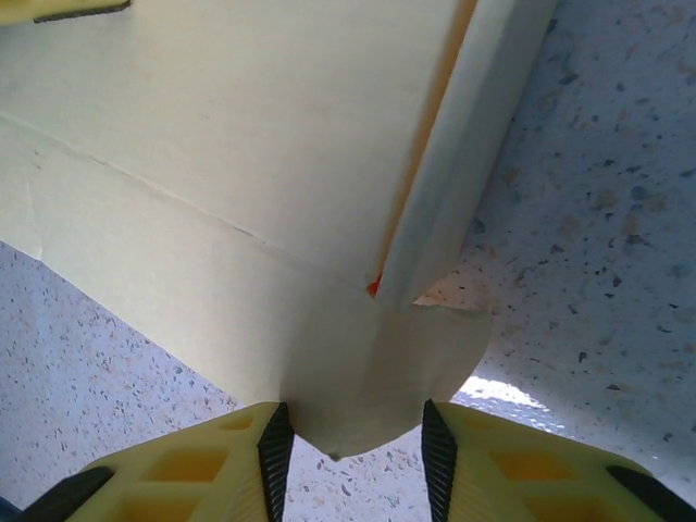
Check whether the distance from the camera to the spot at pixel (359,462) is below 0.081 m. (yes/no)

no

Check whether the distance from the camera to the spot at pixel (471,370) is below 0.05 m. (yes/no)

no

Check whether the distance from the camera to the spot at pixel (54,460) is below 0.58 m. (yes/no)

yes

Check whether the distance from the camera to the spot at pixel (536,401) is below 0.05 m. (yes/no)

no

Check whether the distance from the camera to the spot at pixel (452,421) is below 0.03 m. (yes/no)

no

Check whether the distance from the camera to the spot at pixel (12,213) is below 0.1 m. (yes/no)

no

